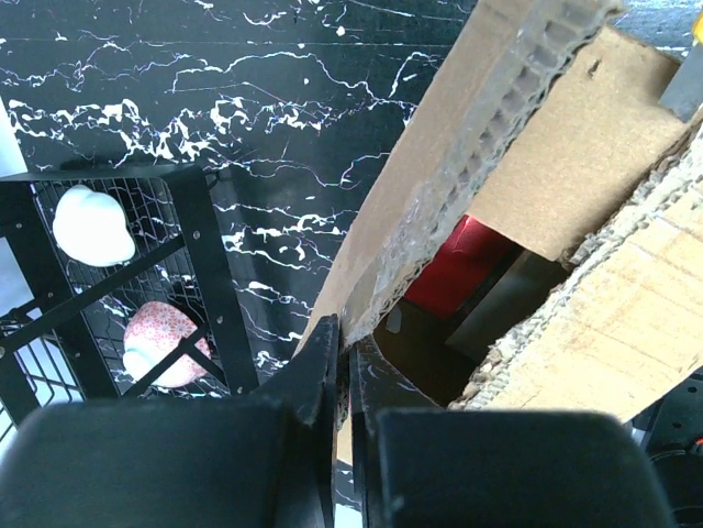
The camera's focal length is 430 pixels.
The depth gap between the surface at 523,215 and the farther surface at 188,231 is 0.236 m.
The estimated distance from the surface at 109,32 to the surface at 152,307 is 0.294 m.
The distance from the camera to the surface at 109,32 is 0.410 m.
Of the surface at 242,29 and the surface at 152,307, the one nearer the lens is the surface at 242,29.
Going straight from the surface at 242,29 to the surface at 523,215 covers 0.310 m.
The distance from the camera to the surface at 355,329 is 0.114 m.
